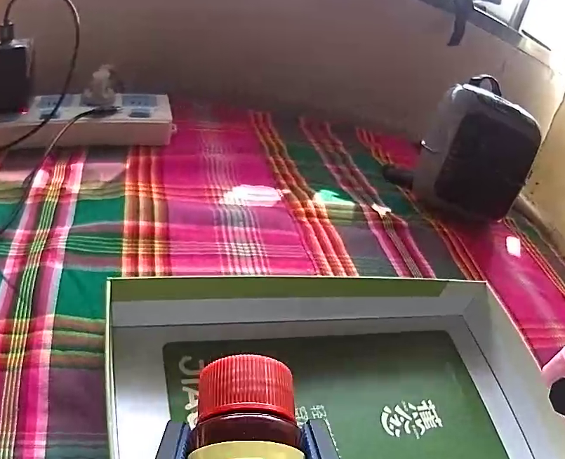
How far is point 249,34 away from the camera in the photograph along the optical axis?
1.603 feet

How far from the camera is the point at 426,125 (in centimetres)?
59.3

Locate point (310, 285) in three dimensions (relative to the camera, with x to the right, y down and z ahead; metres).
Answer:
(0.015, 0.029, 0.229)

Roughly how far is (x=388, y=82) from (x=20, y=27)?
466 millimetres

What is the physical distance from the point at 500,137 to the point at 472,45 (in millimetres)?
244

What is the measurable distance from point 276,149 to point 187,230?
0.177 m

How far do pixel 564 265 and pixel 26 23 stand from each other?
0.699 metres

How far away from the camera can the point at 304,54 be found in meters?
0.513

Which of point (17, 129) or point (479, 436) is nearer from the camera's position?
point (479, 436)

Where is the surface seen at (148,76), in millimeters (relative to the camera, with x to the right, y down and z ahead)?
(-156, -192, 489)

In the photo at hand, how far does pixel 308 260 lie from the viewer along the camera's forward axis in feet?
0.981

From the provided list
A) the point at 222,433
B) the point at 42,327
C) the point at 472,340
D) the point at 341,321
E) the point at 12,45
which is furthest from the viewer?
the point at 12,45

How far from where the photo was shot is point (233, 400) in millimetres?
97

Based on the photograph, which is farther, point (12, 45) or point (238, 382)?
point (12, 45)

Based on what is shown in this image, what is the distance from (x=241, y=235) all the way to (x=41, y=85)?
357mm

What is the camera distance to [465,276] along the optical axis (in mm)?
346

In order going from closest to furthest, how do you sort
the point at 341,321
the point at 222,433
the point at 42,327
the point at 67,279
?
1. the point at 222,433
2. the point at 42,327
3. the point at 67,279
4. the point at 341,321

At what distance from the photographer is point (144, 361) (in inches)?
7.73

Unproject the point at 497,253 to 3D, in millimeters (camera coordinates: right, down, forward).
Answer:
(219, 14, 402)

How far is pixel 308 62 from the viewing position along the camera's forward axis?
20.47 inches

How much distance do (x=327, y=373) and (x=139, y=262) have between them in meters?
0.130

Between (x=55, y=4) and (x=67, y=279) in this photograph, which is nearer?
(x=67, y=279)

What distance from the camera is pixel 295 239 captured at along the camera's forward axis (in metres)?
0.315
